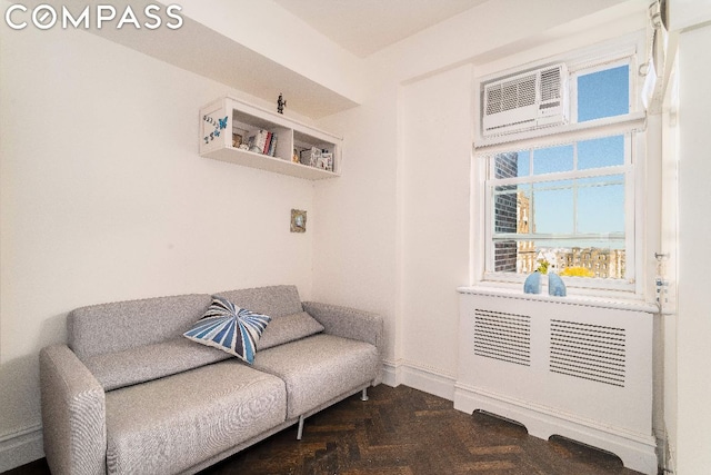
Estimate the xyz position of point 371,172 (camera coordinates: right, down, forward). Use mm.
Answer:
(151, -606, 3176)

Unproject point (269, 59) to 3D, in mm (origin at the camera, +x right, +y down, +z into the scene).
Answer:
(-631, -1303, 2477)

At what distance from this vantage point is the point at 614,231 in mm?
2244

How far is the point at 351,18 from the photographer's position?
270 cm

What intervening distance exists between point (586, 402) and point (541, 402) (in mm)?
254

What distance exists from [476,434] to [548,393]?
0.54 meters

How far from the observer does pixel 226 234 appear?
2.85 meters

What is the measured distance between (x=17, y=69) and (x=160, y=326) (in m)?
1.68

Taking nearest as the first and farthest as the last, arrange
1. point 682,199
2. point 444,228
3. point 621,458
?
point 682,199 < point 621,458 < point 444,228

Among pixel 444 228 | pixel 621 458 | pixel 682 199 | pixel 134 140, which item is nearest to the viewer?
pixel 682 199

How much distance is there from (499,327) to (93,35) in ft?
10.9

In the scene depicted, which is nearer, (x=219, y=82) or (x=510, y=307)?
(x=510, y=307)

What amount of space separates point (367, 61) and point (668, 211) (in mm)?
2622

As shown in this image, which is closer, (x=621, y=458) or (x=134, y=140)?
(x=621, y=458)

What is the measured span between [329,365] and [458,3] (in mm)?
2782

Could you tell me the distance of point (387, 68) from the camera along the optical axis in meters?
3.08

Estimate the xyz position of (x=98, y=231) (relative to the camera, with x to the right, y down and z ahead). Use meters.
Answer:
(-1.66, -0.04, 2.18)

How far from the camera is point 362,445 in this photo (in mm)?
2043

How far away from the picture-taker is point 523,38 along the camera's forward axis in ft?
7.75

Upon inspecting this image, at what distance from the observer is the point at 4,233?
1854mm

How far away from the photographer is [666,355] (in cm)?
179

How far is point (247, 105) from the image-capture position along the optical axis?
100 inches
